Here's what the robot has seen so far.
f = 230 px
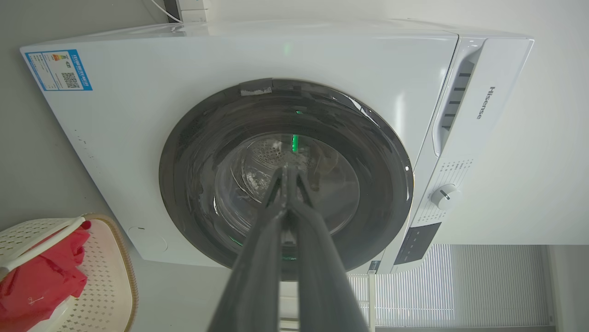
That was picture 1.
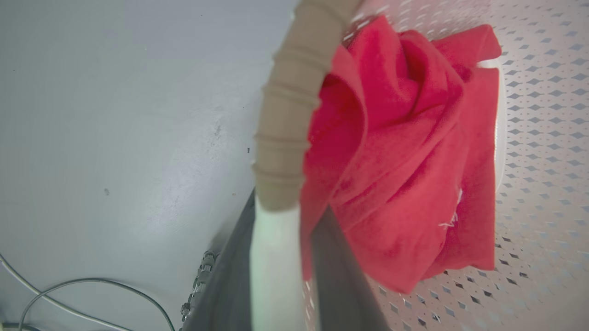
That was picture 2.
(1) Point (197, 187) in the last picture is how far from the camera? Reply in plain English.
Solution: About 467 mm from the camera.
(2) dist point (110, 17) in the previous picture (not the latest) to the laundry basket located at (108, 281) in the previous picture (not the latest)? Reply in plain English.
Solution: They're about 677 mm apart.
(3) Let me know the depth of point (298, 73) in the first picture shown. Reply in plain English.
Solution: 349 mm.
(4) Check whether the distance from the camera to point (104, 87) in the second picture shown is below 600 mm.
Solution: yes
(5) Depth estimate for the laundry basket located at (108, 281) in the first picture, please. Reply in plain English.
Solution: Close to 473 mm.
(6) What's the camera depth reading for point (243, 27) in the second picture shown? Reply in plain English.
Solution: Around 424 mm.
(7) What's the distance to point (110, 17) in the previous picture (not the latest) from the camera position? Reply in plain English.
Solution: Close to 592 mm.
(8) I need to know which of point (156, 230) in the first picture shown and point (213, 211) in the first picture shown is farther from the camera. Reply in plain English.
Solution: The more distant is point (156, 230) in the first picture shown.
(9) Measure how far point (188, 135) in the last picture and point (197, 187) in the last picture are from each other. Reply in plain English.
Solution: About 108 mm apart.
